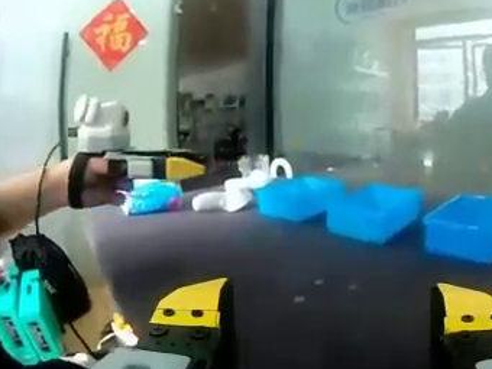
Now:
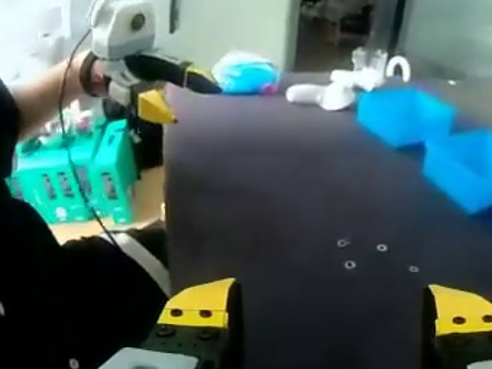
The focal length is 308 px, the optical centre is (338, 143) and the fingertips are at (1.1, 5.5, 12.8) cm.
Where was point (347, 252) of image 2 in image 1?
[293, 293]
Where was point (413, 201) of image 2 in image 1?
[329, 251]
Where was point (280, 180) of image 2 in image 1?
[213, 262]
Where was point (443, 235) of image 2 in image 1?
[365, 261]
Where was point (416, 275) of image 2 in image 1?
[355, 291]
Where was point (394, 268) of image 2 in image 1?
[336, 291]
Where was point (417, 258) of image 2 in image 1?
[351, 279]
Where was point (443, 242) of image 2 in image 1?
[367, 264]
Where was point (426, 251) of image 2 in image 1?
[355, 272]
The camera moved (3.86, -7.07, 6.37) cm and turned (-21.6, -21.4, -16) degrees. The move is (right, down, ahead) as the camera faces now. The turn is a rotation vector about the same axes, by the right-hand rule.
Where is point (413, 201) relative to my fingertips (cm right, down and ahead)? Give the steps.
Same point in image 1: (329, 251)
Lens distortion: small
Without the rotation = (329, 251) rotated by (21.6, 21.4, 16) degrees = (432, 143)
Parallax in y = 143 − 201 = -58 px
Pixels from centre = 143 − 143 = 0 px
Depth = (focal length × move down − pixels from centre × move ahead) ÷ parallax = (308 × (-7.07) − 0 × 6.37) ÷ (-58) = (-2177.56 − 0) ÷ (-58) = -2177.56 ÷ (-58) = 37.5 cm
Right of the camera ≈ 9.4 cm
Down from the camera ≈ 7.4 cm
Offset = (right, down, depth) − fingertips = (9.4, 7.4, 37.5) − (1.1, 5.5, 12.8) = (8.3, 1.9, 24.7) cm
Is that point where the fingertips would close? no
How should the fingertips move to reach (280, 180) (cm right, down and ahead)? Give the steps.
Same point in image 1: (213, 262)
Lens distortion: too large to triangulate
Depth by eye ≈ 38.1 cm
Right of the camera ≈ -7.4 cm
Down from the camera ≈ 4.7 cm
Offset = (right, down, depth) − fingertips = (-7.4, 4.7, 38.1) − (1.1, 5.5, 12.8) = (-8.5, -0.8, 25.3) cm
Is that point where the fingertips would close? no
